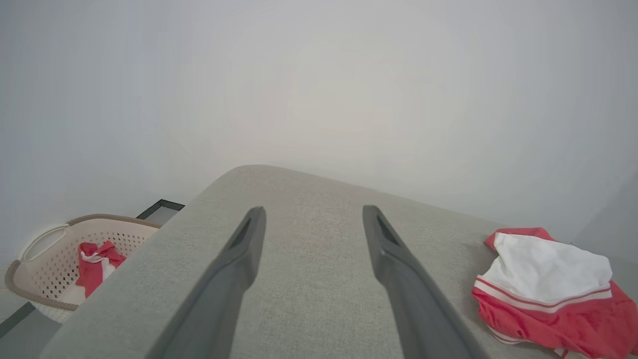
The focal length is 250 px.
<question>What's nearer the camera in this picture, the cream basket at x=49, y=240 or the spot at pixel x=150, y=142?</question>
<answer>The nearer one is the cream basket at x=49, y=240.</answer>
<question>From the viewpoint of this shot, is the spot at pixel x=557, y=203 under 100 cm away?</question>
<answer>Yes</answer>
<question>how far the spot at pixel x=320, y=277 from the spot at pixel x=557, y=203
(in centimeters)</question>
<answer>Roughly 79 cm in a straight line.</answer>
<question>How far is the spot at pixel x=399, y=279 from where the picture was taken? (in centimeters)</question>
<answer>The camera is 7 cm from the spot at pixel x=399, y=279.</answer>
